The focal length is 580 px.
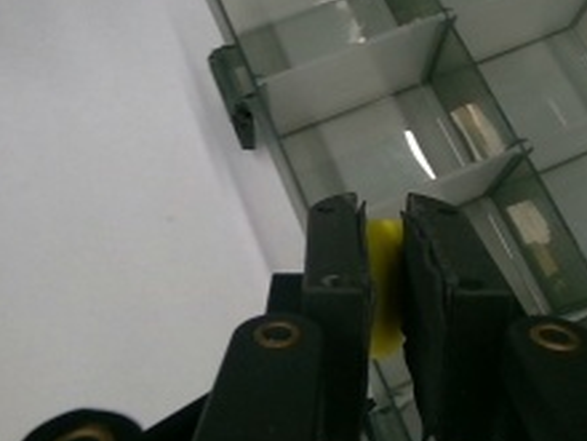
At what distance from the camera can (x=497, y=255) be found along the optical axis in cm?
19.3

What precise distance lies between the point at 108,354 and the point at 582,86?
194 mm

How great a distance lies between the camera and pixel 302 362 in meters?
0.061

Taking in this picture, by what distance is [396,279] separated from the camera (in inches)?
3.44

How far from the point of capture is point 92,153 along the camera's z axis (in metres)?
0.213

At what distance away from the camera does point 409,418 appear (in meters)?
0.144

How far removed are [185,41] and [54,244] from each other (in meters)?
0.090

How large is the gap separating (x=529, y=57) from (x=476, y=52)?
0.081 feet

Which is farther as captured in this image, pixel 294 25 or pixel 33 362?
pixel 294 25

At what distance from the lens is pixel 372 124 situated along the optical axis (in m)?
0.210

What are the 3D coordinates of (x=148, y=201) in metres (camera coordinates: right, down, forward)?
(-0.051, -0.007, 0.207)

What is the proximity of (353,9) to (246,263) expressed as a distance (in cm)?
10.7

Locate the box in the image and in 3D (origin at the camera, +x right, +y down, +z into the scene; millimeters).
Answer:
(569, 65), at (105, -59, 212)

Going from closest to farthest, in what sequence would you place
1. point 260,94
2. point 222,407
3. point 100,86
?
point 222,407
point 260,94
point 100,86

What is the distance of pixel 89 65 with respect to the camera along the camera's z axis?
22.3 cm

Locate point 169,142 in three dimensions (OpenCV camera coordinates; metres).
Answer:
(-0.045, -0.028, 0.213)

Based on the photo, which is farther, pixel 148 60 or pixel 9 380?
pixel 148 60

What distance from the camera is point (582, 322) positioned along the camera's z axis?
6.52 inches
